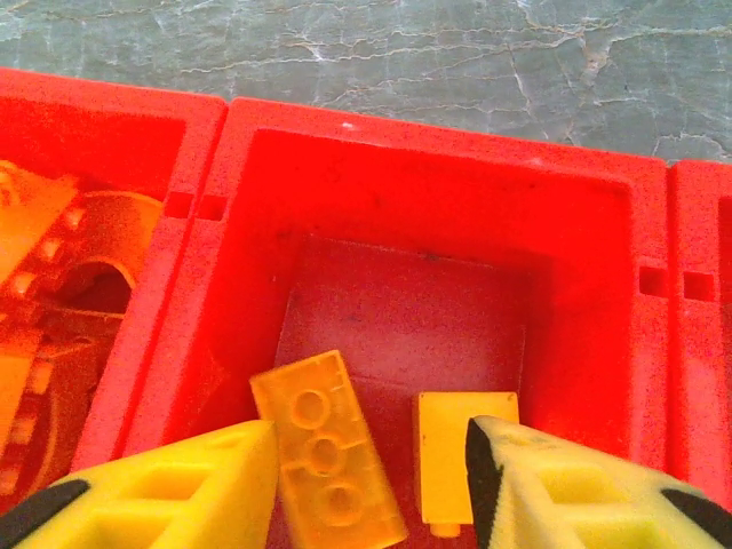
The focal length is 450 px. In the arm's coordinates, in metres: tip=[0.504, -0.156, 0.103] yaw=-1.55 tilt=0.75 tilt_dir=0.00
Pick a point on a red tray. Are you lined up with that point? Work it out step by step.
Red tray: at (463, 262)
Going straight down, the gripper lands at: (365, 433)
Gap right in the picture ~ 0.041 m
Gap up in the picture ~ 0.066 m
Picture right, in the arm's axes = (cos(yaw), sin(yaw)) = (cos(-1.55), sin(-1.55)) = (0.021, -1.000)
Picture up, in the arm's axes = (-sin(yaw), cos(yaw)) = (1.000, 0.021)
Move = gap right * picture right + gap up * picture up = 0.041 * (0.021, -1.000) + 0.066 * (1.000, 0.021) = (0.067, -0.040) m
Target = tip + move = (0.504, -0.156) + (0.067, -0.040) = (0.571, -0.196) m
Distance to move = sqrt(0.067**2 + (-0.040)**2) = 0.078 m
Lined up (within 0.02 m)? 0.078 >= 0.02, so no
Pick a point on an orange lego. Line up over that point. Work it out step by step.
Orange lego: at (339, 500)
Going straight down, the gripper lands at: (365, 433)
Gap right in the picture ~ -0.008 m
Gap up in the picture ~ -0.020 m
Picture right, in the arm's axes = (cos(yaw), sin(yaw)) = (cos(-1.55), sin(-1.55)) = (0.021, -1.000)
Picture up, in the arm's axes = (-sin(yaw), cos(yaw)) = (1.000, 0.021)
Move = gap right * picture right + gap up * picture up = -0.008 * (0.021, -1.000) + (-0.020) * (1.000, 0.021) = (-0.020, 0.008) m
Target = tip + move = (0.504, -0.156) + (-0.020, 0.008) = (0.484, -0.148) m
Distance to move = sqrt((-0.020)**2 + 0.008**2) = 0.022 m
Lined up before moving (within 0.02 m)? 0.022 >= 0.02, so no
